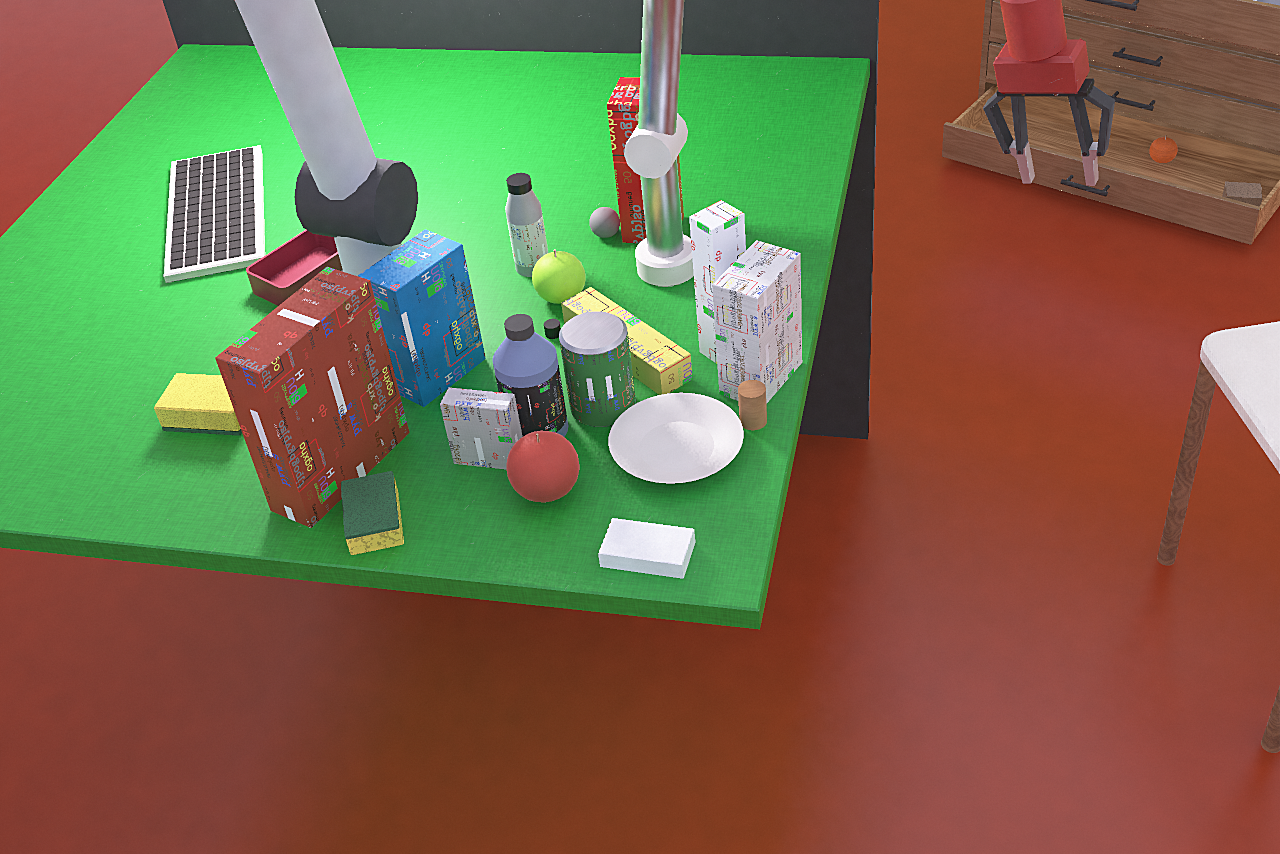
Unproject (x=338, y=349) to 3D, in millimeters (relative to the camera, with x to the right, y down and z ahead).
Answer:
(-306, -79, 1448)

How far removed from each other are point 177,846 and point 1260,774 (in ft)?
5.217

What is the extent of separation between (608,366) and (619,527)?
0.618ft

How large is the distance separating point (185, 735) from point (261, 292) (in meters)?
0.850

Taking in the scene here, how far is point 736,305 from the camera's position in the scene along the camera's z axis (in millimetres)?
1498

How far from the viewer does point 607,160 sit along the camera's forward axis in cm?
200.1

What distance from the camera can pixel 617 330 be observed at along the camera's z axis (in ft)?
5.001

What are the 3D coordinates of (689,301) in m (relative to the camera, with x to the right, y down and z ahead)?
(0.060, -0.153, 1.737)

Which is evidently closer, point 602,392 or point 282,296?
point 602,392

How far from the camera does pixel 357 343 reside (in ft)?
4.829

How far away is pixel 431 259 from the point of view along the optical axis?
1561 millimetres

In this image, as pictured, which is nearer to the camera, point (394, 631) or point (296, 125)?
point (296, 125)

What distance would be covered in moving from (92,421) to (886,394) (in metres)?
1.560

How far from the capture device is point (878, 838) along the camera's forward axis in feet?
6.681

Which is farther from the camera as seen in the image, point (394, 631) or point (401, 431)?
point (394, 631)

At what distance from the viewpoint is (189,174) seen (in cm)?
204.0

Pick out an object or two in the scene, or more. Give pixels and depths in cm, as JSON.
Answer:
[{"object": "plate", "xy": [676, 438], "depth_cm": 154.6}]

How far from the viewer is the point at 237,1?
1.441 metres
